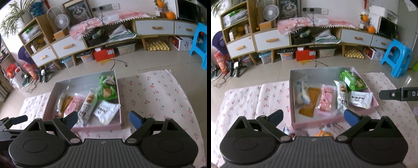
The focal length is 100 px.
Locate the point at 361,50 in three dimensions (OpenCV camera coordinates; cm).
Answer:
(66.1, -52.0, 114.2)

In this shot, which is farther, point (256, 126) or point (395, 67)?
point (395, 67)

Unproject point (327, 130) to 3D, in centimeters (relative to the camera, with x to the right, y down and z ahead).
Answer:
(2.9, 9.2, 19.3)

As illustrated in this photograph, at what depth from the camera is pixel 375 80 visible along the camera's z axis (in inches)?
12.91

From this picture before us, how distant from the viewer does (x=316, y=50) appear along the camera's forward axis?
2.878ft

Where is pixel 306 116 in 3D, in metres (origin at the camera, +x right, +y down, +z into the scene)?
(-0.016, 0.067, 0.216)

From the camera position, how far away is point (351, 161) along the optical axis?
0.121ft

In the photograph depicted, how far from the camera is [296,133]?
183 millimetres

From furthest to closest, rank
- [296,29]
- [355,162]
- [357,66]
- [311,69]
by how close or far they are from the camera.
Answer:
[357,66]
[296,29]
[311,69]
[355,162]

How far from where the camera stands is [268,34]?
0.666 m

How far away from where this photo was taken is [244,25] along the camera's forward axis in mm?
608

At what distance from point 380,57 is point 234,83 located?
170.6cm

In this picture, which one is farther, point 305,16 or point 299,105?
point 305,16

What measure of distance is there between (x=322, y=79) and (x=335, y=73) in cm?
5.2

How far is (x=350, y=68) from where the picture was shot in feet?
1.032

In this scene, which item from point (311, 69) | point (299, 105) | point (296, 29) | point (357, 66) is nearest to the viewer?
point (299, 105)

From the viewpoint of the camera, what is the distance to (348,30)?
754mm

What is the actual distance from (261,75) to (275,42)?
0.322 meters

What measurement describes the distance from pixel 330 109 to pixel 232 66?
106.0cm

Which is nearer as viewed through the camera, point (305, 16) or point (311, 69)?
point (311, 69)

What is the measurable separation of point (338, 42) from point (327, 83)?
0.677 metres

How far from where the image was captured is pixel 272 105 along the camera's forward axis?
0.240 meters

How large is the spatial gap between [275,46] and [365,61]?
0.998m
